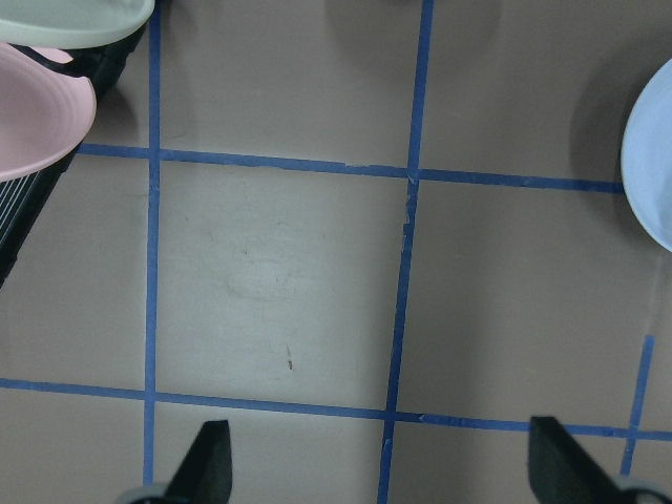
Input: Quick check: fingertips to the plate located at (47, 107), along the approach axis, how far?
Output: Around 26.5 centimetres forward.
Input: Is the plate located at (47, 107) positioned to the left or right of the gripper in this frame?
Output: Going by the photo, left.
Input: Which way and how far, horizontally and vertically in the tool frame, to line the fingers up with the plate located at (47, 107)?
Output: The gripper should go 25.9 centimetres left and 15.2 centimetres up.
